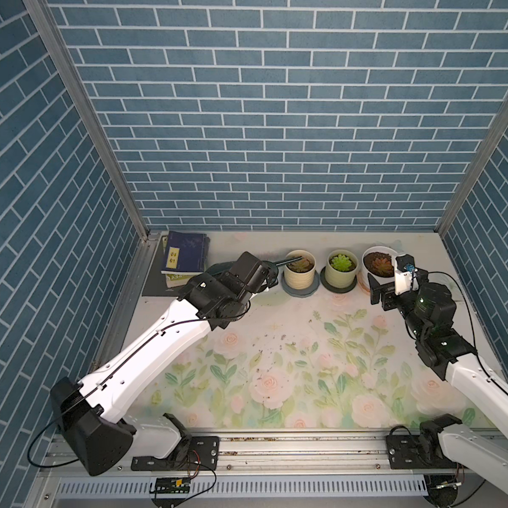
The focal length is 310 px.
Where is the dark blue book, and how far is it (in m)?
(179, 243), 1.087 m
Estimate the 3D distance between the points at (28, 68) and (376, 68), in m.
0.830
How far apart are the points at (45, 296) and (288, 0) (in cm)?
89.2
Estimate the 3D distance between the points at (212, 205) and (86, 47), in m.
0.562
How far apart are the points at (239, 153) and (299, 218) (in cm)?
35.0
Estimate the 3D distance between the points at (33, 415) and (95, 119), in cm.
78.7
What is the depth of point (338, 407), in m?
0.826
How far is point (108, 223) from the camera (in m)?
1.028
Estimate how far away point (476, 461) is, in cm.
55.5
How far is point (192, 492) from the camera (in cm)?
70.4
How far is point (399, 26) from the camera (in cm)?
74.6
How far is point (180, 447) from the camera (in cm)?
65.4
